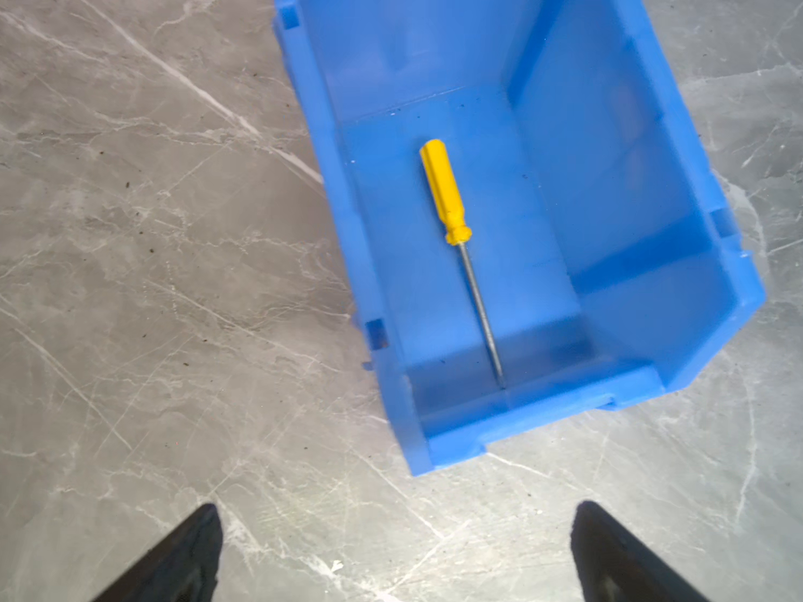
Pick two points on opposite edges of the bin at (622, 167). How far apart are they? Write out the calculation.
Physical span ≈ 15.8 cm
Opposite edges: (339, 240), (696, 131)
Span in the image = √((696 − 339)² + (240 − 131)²) = 373 px
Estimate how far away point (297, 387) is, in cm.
25.0
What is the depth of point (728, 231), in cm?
14.8
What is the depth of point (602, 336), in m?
0.238
